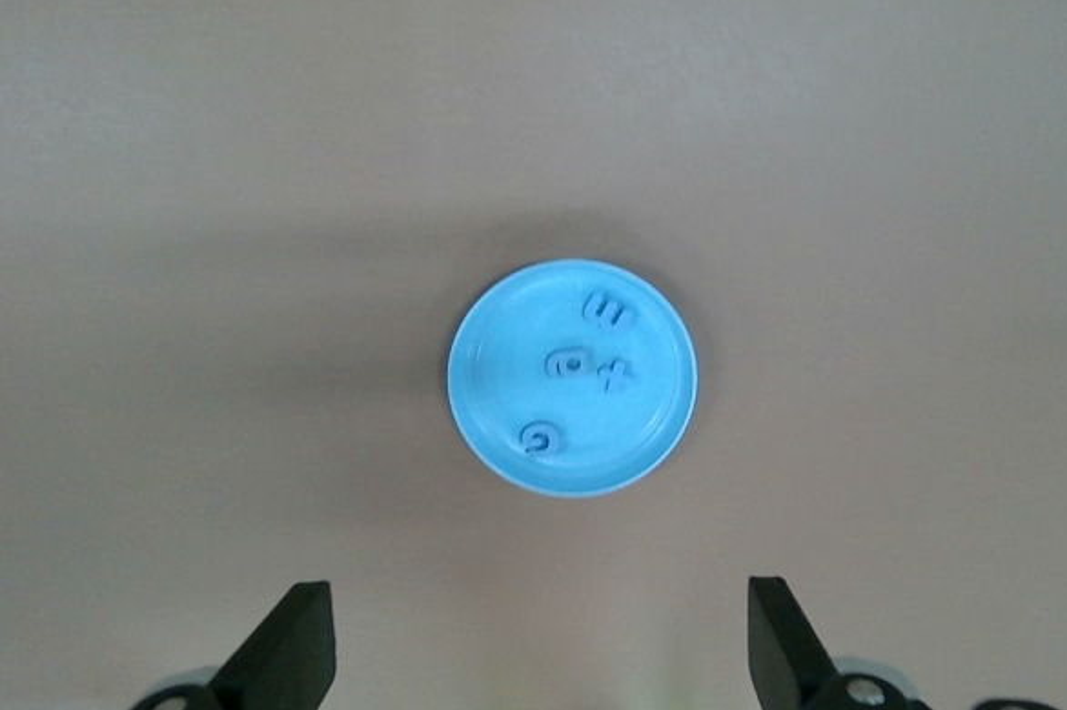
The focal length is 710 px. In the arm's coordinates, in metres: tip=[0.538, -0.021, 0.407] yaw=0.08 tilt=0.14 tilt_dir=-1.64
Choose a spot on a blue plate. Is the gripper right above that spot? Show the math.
Blue plate: pixel (572, 357)
Where the gripper would land: (578, 280)
Gap right in the picture ≈ -0.005 m
Gap up in the picture ≈ -0.065 m
Picture right, in the arm's axes = (cos(yaw), sin(yaw)) = (cos(0.08), sin(0.08)) = (0.997, 0.080)
Picture up, in the arm's axes = (-sin(yaw), cos(yaw)) = (-0.080, 0.997)
Move = gap right × picture right + gap up × picture up = -0.005 × (0.997, 0.080) + (-0.065) × (-0.080, 0.997) = (0.000, -0.065) m
Target = tip + move = (0.538, -0.021) + (0.000, -0.065) = (0.538, -0.086) m
Distance to move = √(0.000² + (-0.065)²) = 0.065 m
Lined up (within 0.02 m)? 0.065 ≥ 0.02, so no
